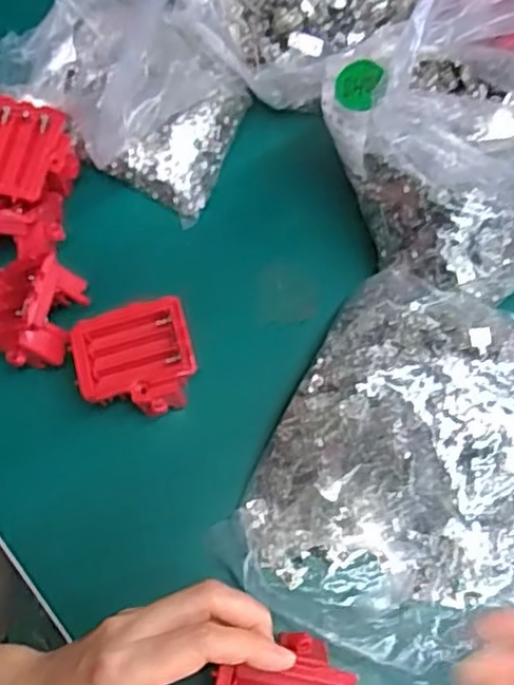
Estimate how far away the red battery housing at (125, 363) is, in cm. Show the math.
Edges: (71, 356), (195, 356)
True size: about 7.3 cm
Size in the image = 195 - 71 = 124 px
Focal length: about 720 px
Depth = focal length * true size / size in the image = 720 * 7.3 / 124 = 42.4 cm
